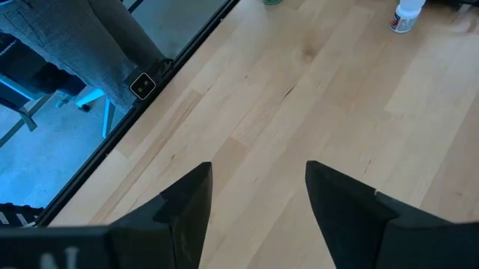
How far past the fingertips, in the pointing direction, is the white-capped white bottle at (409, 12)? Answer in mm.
335 millimeters more.
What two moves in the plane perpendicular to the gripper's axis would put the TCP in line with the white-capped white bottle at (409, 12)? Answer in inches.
Shift 10.4 inches to the right and 4.0 inches up.
